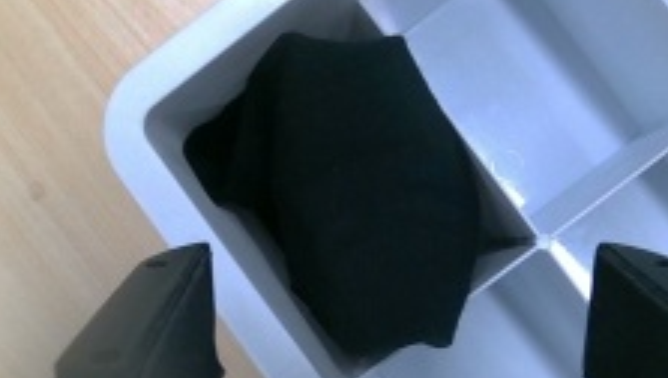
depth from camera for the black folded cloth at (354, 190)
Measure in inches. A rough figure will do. Around 6 in
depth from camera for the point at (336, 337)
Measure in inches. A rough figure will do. Around 6 in
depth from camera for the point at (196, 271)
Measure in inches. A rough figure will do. Around 4 in
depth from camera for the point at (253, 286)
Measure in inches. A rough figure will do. Around 5 in
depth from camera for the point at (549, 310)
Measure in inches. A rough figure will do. Around 8 in
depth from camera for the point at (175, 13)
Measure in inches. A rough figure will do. Around 9 in
